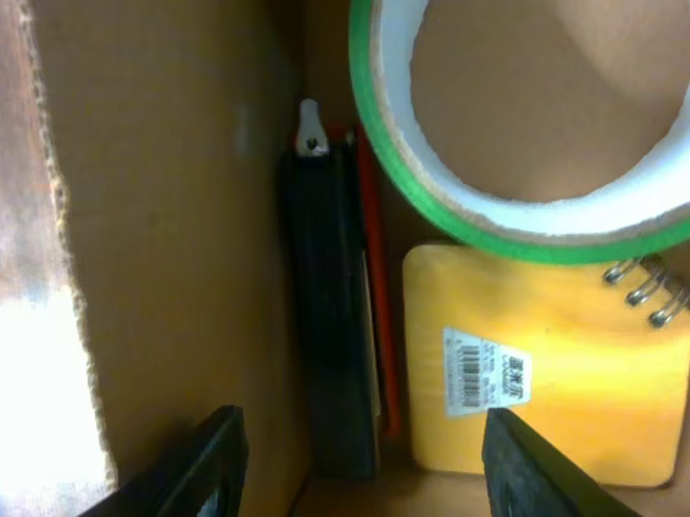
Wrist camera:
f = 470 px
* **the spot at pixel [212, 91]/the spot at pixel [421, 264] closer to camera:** spot at pixel [212, 91]
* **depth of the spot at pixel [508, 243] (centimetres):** 10
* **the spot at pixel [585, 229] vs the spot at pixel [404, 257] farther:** spot at pixel [404, 257]
